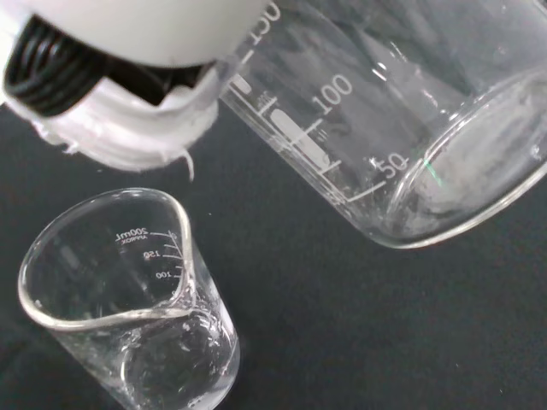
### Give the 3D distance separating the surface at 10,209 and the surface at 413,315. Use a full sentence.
The vector from the surface at 10,209 to the surface at 413,315 has a length of 28.9cm.

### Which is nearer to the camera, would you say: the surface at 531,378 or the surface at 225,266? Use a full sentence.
In the depth comparison of the surface at 531,378 and the surface at 225,266, the closer one is the surface at 531,378.

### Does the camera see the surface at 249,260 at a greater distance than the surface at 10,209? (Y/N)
N.

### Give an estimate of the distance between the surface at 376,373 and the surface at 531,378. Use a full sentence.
Taking depth into account, the surface at 376,373 and the surface at 531,378 are 6.9cm apart.

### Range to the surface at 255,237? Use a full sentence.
The camera sees the surface at 255,237 at a depth of 32.2cm.

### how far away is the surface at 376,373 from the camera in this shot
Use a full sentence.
Relative to the camera, the surface at 376,373 sits at a depth of 25.2cm.

